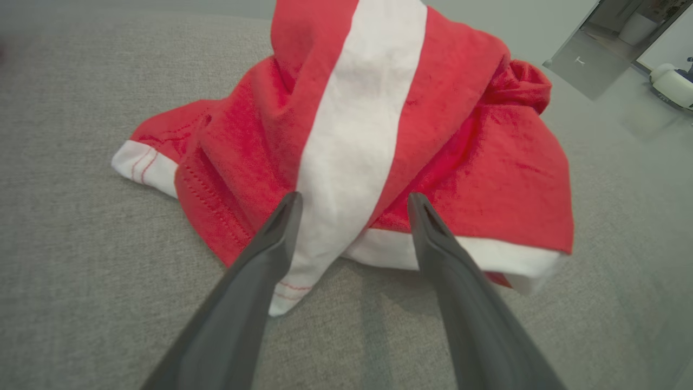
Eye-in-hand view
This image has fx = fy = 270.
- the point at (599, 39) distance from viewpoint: 315.3 cm
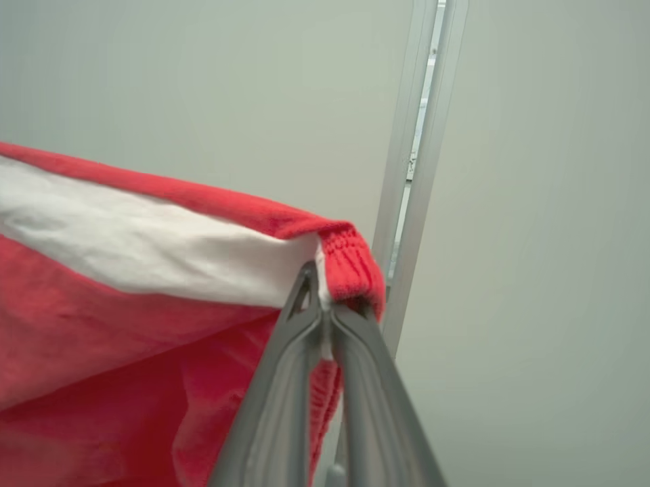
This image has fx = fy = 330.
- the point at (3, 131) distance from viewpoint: 73.2 cm
